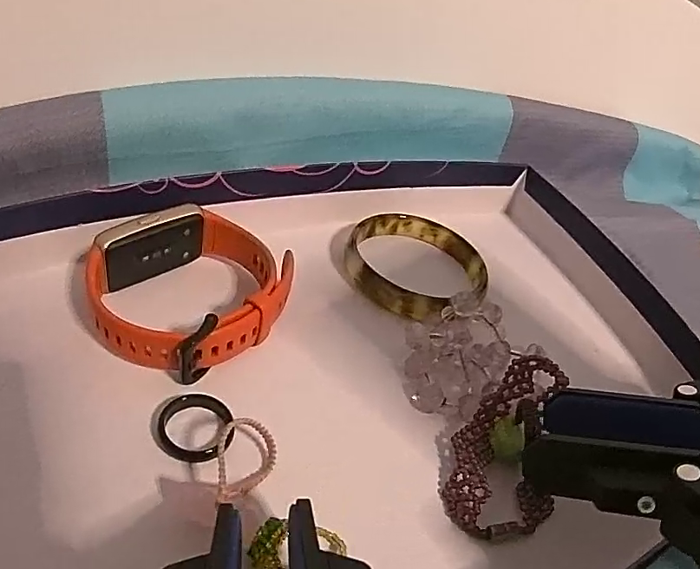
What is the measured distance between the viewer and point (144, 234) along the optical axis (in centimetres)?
17.5

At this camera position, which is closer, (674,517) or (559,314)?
(674,517)

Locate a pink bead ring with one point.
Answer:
(253, 461)

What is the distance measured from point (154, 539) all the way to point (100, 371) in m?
0.060

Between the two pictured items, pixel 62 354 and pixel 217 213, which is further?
pixel 217 213

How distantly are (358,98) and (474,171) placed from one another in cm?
7.6

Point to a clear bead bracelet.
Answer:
(448,362)

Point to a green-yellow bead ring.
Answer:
(271, 548)

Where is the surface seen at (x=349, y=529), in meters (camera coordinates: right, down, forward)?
(0.001, 0.065, 0.133)

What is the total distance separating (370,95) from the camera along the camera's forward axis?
290mm

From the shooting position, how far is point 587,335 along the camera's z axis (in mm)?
227

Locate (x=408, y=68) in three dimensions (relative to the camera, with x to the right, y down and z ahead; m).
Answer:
(0.038, -0.131, 0.304)

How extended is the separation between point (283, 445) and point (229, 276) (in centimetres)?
7.5

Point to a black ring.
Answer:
(194,428)

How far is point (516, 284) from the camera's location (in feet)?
0.788

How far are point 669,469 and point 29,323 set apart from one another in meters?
0.204

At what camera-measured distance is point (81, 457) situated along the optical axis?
12.9 cm

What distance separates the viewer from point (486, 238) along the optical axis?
0.863 feet

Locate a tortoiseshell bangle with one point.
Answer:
[418, 266]

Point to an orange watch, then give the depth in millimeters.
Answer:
[184, 297], 185 millimeters

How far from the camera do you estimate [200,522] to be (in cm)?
12.4

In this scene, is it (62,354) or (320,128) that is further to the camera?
(320,128)

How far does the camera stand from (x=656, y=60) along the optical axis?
39.5 cm
